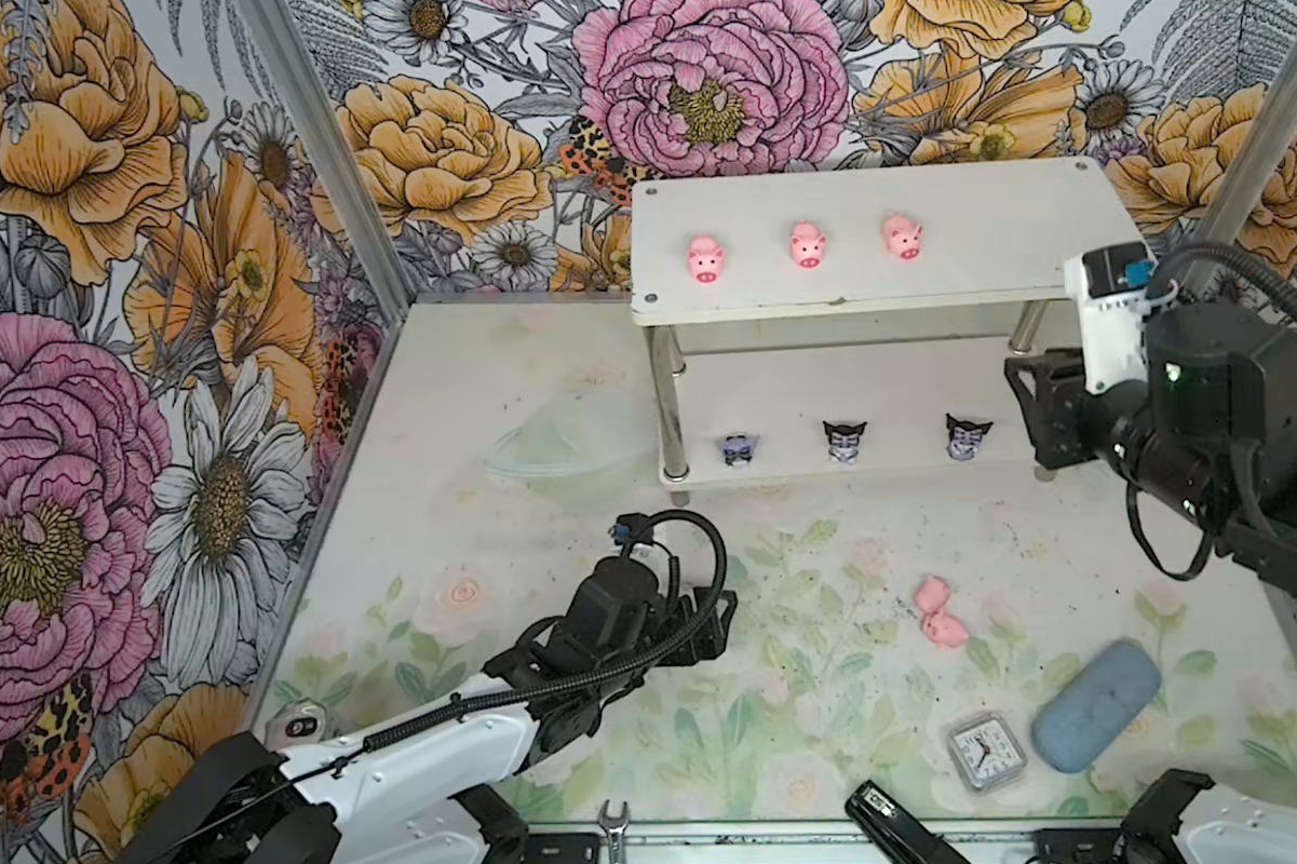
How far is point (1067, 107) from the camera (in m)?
1.039
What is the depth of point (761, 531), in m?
0.992
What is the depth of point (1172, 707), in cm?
86.6
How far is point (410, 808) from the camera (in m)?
0.520
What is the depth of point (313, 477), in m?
1.033
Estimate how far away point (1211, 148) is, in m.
1.087
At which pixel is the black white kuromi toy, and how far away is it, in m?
(843, 440), 0.939 m
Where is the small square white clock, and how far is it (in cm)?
(989, 754), 80.5 cm
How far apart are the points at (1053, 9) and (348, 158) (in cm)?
88.7
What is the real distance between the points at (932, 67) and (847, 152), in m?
0.148
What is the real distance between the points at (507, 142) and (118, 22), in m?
0.418
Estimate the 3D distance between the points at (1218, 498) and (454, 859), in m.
0.592
